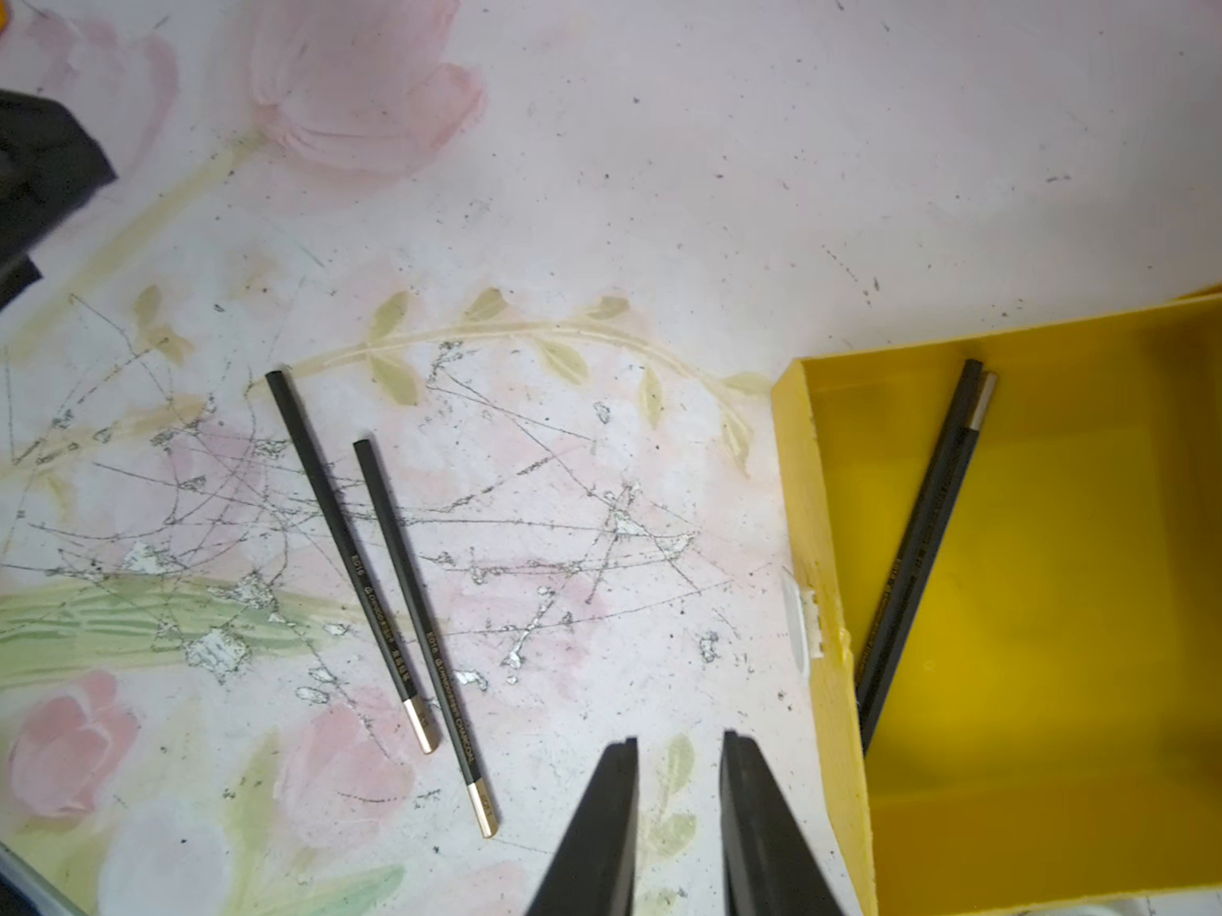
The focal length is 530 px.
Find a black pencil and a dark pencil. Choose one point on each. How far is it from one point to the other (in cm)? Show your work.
Black pencil: at (975, 385), depth ≈ 23.2 cm
Dark pencil: at (387, 517), depth ≈ 24.2 cm
Gap across the image ≈ 26.6 cm
Depth gap = 24.2 - 23.2 = 1.0 cm
Straight-line distance = sqrt(gap across the image^2 + depth gap^2) = sqrt(26.6^2 + 1.0^2) = 26.6 cm
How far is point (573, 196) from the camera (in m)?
0.25
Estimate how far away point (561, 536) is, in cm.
24.6
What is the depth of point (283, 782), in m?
0.24
